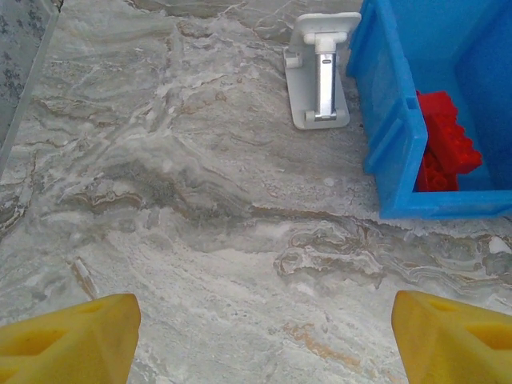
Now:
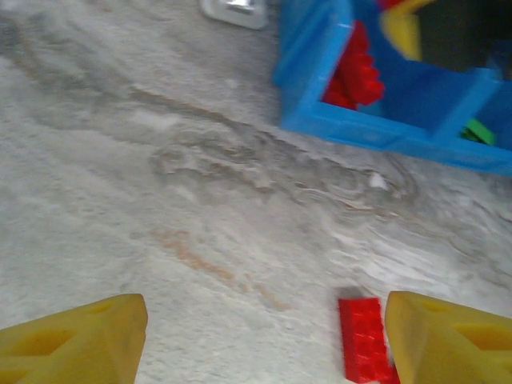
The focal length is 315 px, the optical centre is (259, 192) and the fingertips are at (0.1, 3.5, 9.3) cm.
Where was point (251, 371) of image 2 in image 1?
out of view
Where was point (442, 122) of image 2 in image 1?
out of view
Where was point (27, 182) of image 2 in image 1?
[193, 297]
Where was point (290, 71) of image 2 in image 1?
[379, 166]
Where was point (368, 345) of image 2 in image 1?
out of view
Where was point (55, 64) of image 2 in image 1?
[198, 202]
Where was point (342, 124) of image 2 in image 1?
[441, 207]
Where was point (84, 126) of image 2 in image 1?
[223, 246]
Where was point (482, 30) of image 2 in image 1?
out of view
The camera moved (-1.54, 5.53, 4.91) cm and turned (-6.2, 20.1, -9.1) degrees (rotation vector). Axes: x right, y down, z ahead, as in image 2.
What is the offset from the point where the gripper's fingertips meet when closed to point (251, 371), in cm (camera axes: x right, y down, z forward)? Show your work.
Same point in image 1: out of view, so can't triangulate
Depth by eye: about 23.3 cm
Right of the camera: about -0.6 cm
Down from the camera: about 13.4 cm
Offset = (right, down, depth) - fingertips = (-0.6, 13.4, 23.3) - (0.1, 3.5, 9.3) = (-0.7, 9.9, 14.0) cm
If I closed now, would that point be between the fingertips? no
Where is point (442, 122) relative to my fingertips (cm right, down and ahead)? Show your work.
Same point in image 1: out of view, so can't triangulate
Depth by eye: about 28.0 cm
Right of the camera: about 16.5 cm
Down from the camera: about -6.3 cm
Offset = (right, down, depth) - fingertips = (16.5, -6.3, 28.0) - (0.1, 3.5, 9.3) = (16.4, -9.8, 18.7) cm
If I closed now, would that point be between the fingertips? no
